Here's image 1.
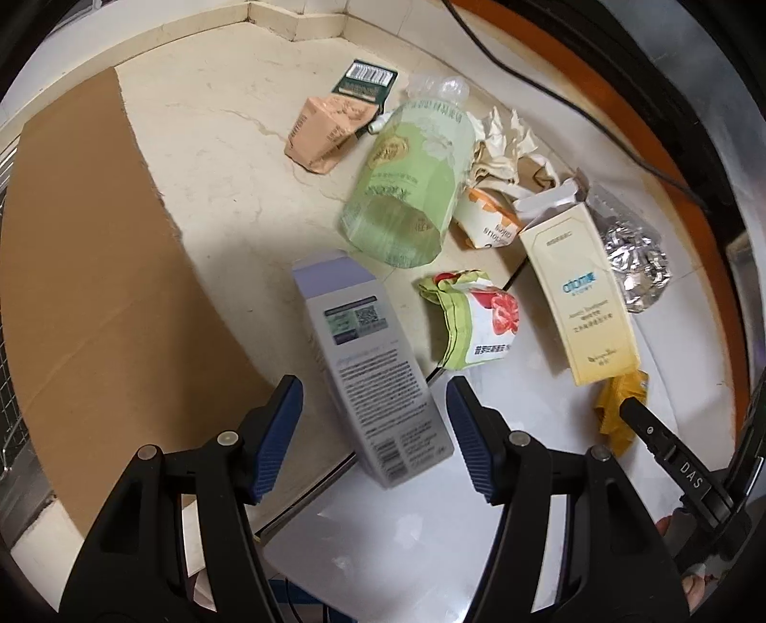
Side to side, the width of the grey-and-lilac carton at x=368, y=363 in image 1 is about 1.4 in.
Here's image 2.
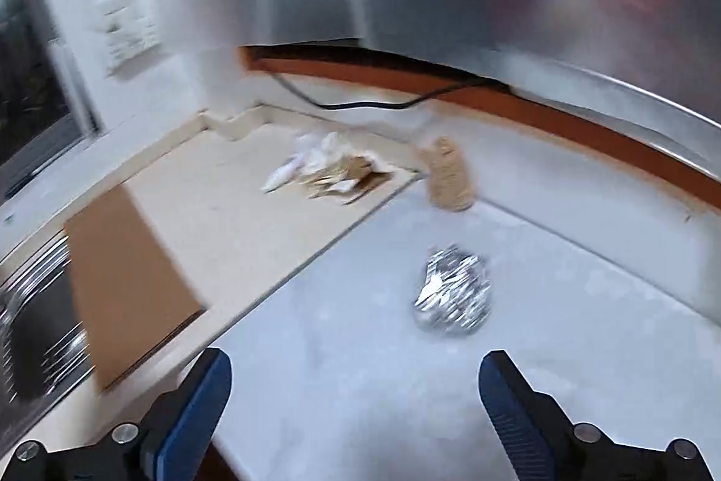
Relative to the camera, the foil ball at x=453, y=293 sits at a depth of 13.8 in.
